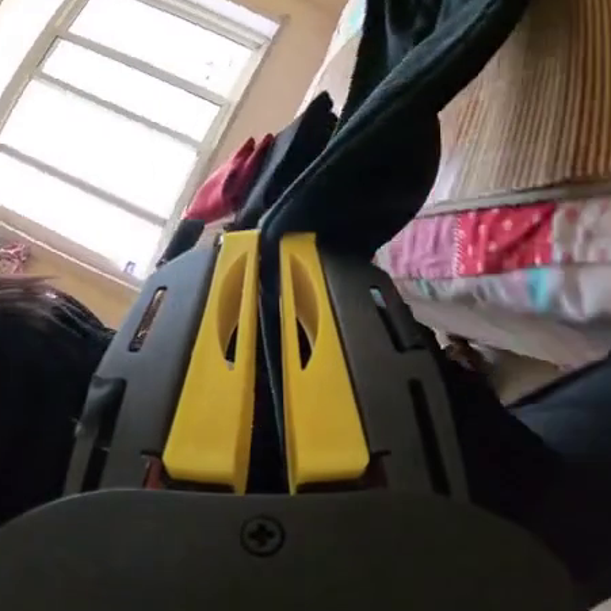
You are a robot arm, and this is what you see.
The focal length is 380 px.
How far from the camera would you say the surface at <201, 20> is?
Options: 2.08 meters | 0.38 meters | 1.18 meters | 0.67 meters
2.08 meters

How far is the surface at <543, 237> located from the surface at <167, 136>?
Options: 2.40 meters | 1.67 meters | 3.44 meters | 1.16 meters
2.40 meters

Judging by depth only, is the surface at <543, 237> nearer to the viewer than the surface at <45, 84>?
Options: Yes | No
Yes

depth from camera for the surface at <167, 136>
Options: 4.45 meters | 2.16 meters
2.16 meters

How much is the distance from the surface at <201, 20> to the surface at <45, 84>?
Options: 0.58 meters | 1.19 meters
1.19 meters

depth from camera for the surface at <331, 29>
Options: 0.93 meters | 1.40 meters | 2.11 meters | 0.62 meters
2.11 meters

